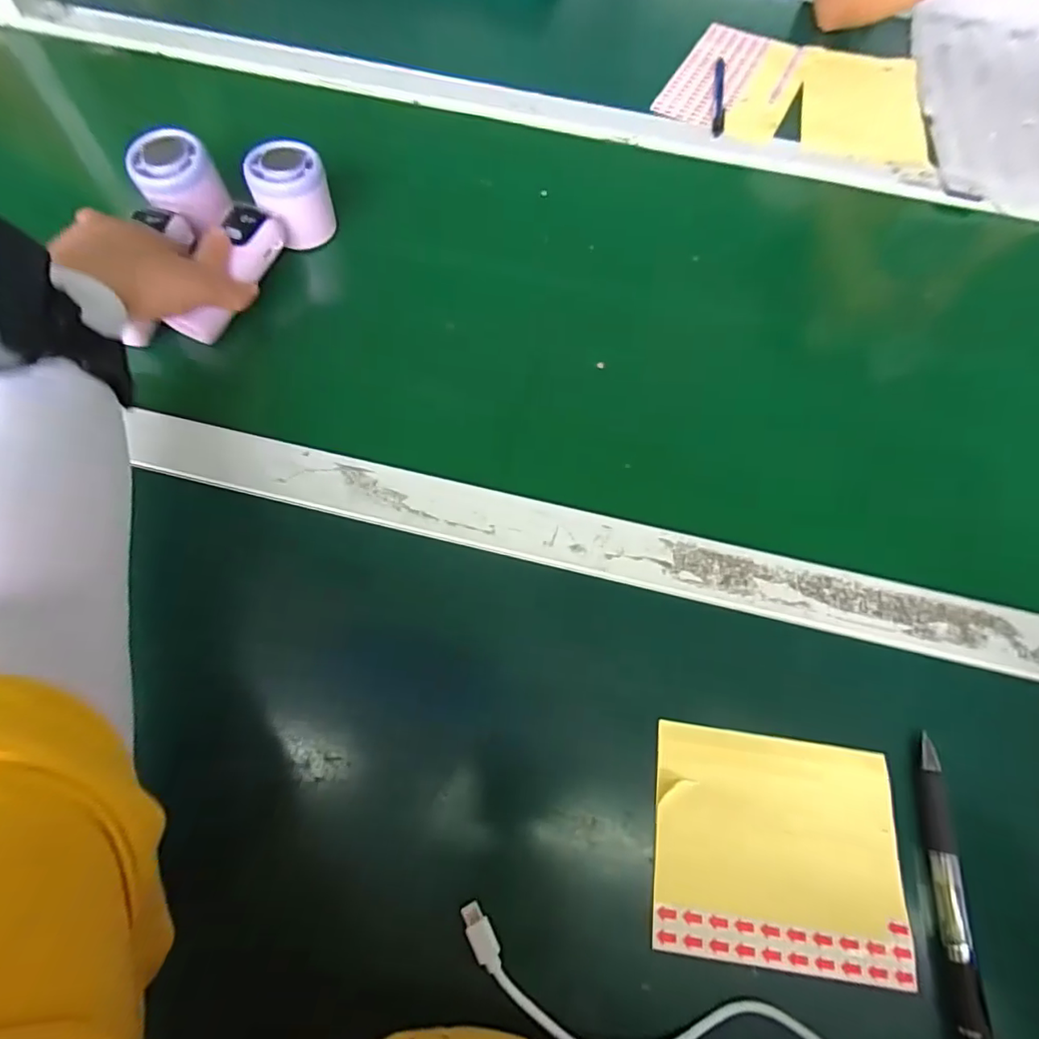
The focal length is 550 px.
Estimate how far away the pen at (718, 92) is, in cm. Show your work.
Edges: (720, 57), (717, 137)
Real span parallel to the image plane ≈ 8.2 cm
Span in pixels = sqrt((720 - 717)^2 + (137 - 57)^2) = 80 px
Depth = focal length * real span / span in pixels = 550 * 8.2 / 80 = 56.4 cm
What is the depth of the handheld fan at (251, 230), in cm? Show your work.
Edges: (305, 144), (212, 345)
Real span parallel to the image plane ≈ 16.7 cm
Span in pixels = sqrt((305 - 212)^2 + (345 - 144)^2) = 221 px
Depth = focal length * real span / span in pixels = 550 * 16.7 / 221 = 41.6 cm
